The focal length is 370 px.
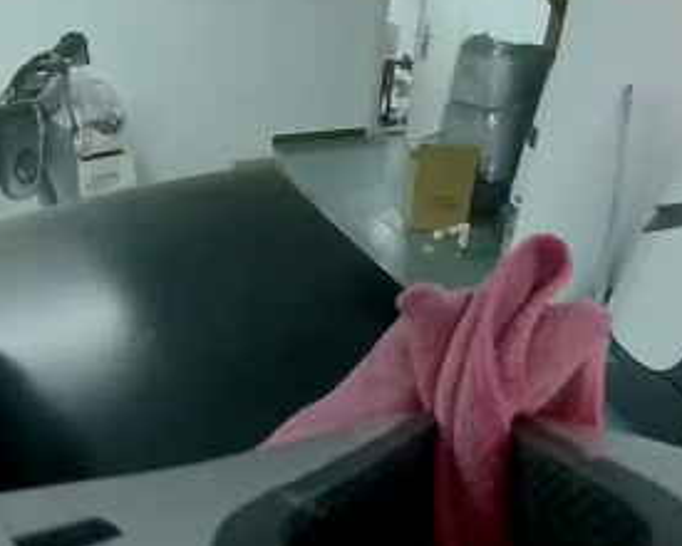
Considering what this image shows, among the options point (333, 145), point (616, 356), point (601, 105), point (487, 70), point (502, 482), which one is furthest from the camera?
point (333, 145)

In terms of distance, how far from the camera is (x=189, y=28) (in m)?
2.594

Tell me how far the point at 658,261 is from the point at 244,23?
3218 mm

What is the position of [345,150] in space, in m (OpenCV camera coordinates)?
(0.014, -1.115, 3.386)

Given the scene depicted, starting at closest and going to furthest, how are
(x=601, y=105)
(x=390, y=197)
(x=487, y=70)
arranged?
(x=601, y=105) → (x=487, y=70) → (x=390, y=197)

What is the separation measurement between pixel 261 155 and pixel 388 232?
180.8cm

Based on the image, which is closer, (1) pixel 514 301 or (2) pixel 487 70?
(1) pixel 514 301

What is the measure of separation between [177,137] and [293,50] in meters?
1.195

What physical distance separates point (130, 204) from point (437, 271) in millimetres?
1650

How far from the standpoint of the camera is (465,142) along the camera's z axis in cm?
219.0

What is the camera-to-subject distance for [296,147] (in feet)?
11.235

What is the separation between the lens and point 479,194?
2083mm

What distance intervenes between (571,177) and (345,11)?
296.4 cm

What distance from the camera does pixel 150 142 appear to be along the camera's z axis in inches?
116.75

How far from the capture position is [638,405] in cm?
95.2

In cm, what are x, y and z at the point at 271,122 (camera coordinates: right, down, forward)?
(-65.7, -130.2, 328.6)

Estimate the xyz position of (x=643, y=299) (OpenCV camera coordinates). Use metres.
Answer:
(0.912, 0.103, 0.906)

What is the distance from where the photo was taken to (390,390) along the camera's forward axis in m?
0.117

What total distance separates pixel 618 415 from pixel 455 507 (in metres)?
1.363

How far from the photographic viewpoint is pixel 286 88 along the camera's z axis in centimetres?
315.2

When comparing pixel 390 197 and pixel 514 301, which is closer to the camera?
pixel 514 301

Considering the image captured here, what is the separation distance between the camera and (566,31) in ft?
2.259

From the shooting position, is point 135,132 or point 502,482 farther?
point 135,132
